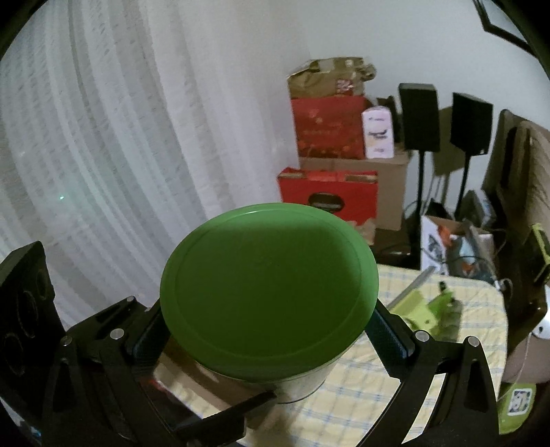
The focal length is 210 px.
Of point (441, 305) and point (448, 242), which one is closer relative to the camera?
point (441, 305)

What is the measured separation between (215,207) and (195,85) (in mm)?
260

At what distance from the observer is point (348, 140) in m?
0.59

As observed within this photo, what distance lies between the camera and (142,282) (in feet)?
1.58

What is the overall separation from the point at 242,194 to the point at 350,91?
0.44m

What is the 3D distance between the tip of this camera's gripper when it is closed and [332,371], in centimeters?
24.1

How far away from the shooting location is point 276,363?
0.201 feet

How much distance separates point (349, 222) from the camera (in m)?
0.66

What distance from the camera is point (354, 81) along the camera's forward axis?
47.7cm

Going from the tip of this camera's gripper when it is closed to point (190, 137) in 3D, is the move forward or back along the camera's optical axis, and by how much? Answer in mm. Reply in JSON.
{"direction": "forward", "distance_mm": 218}

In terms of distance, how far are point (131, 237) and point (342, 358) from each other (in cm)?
49.5

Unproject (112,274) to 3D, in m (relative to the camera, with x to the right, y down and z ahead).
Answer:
(-0.387, 0.113, 0.404)

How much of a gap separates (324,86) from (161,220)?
0.60 m

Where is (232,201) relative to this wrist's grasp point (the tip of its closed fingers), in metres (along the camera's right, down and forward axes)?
(-0.091, -0.100, 0.366)

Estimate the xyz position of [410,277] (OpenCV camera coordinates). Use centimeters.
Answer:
(27.8, 9.8, 34.2)

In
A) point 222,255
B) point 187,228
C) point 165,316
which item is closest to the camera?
point 165,316

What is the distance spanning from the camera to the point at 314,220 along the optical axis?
0.369 feet

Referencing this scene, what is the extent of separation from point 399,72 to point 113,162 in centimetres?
104.4

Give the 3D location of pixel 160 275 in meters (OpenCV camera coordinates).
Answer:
(-0.300, 0.131, 0.511)

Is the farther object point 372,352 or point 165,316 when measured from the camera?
point 372,352

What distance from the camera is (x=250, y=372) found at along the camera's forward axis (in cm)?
5.9

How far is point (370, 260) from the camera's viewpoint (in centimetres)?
8.9

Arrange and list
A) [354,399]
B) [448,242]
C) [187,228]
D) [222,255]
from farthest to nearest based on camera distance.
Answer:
[448,242], [187,228], [354,399], [222,255]

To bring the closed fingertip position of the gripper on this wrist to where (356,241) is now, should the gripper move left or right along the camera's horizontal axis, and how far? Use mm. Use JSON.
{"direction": "right", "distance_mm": 42}

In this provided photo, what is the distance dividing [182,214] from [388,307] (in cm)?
45.4

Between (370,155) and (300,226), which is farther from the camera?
(370,155)

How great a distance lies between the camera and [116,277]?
16.36 inches
